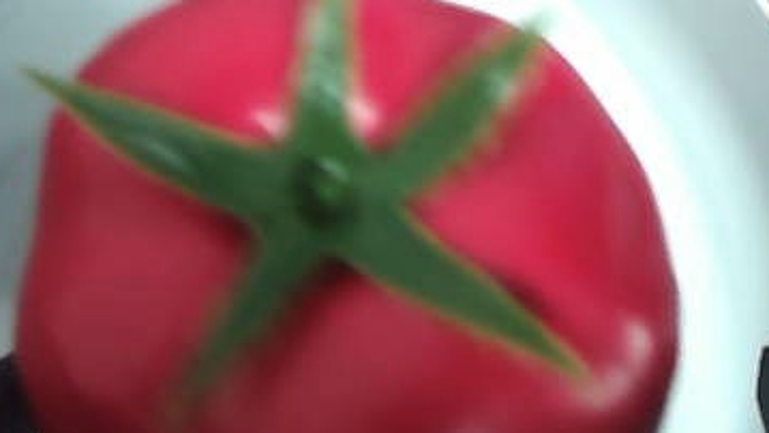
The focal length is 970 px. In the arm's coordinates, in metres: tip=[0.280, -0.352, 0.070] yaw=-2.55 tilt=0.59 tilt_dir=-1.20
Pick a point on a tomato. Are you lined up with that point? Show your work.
Tomato: at (348, 309)
Going straight down, the gripper lands at: (411, 372)
Error right in the picture ≈ -0.011 m
Error up in the picture ≈ 0.006 m
Picture right, in the arm's axes = (cos(yaw), sin(yaw)) = (cos(-2.55), sin(-2.55)) = (-0.830, -0.558)
Picture up, in the arm's axes = (-sin(yaw), cos(yaw)) = (0.558, -0.830)
Move = error right · picture right + error up · picture up = -0.011 · (-0.830, -0.558) + 0.006 · (0.558, -0.830) = (0.012, 0.001) m
New position = tip + move = (0.280, -0.352) + (0.012, 0.001) = (0.292, -0.351) m
Length of the move = √(0.012² + 0.001²) = 0.012 m
Lined up (within 0.02 m)? 0.012 < 0.02, so yes
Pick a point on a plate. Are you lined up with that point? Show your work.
Plate: at (731, 52)
Going straight down, the gripper lands at: (411, 372)
Error right in the picture ≈ 0.063 m
Error up in the picture ≈ 0.055 m
Picture right, in the arm's axes = (cos(yaw), sin(yaw)) = (cos(-2.55), sin(-2.55)) = (-0.830, -0.558)
Picture up, in the arm's axes = (-sin(yaw), cos(yaw)) = (0.558, -0.830)
Move = error right · picture right + error up · picture up = 0.063 · (-0.830, -0.558) + 0.055 · (0.558, -0.830) = (-0.022, -0.081) m
New position = tip + move = (0.280, -0.352) + (-0.022, -0.081) = (0.258, -0.433) m
Length of the move = √((-0.022)² + (-0.081)²) = 0.084 m
Lined up (within 0.02 m)? 0.084 ≥ 0.02, so no
